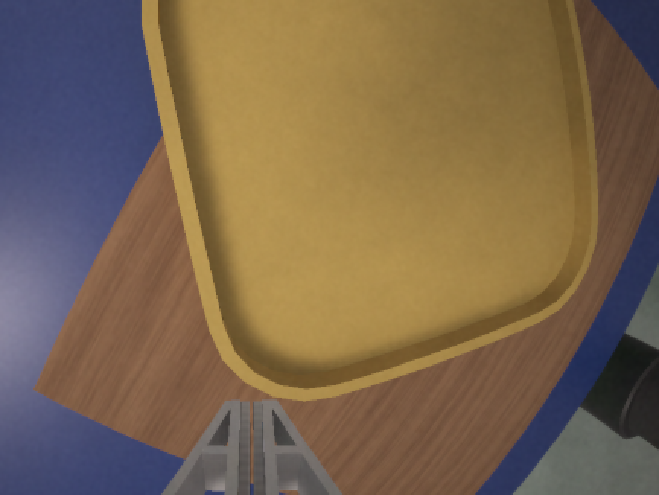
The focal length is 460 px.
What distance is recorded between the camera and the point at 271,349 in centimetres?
24.9

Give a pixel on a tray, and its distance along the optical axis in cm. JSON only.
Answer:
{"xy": [370, 130], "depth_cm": 23.7}

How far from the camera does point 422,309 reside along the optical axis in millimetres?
272

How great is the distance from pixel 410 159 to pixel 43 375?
9.33 inches

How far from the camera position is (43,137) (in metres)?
0.191

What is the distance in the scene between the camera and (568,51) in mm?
256

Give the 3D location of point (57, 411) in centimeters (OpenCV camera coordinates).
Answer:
(-15.3, 9.9, 22.4)

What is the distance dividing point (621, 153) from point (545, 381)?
0.182 metres

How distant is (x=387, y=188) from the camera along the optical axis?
24.7cm

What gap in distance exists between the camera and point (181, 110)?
206 mm

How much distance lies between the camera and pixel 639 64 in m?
0.297

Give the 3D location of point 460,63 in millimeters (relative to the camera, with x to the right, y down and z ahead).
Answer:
(78, -103, 245)

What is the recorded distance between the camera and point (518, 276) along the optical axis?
29.0 cm

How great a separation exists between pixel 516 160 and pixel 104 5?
24.9 centimetres
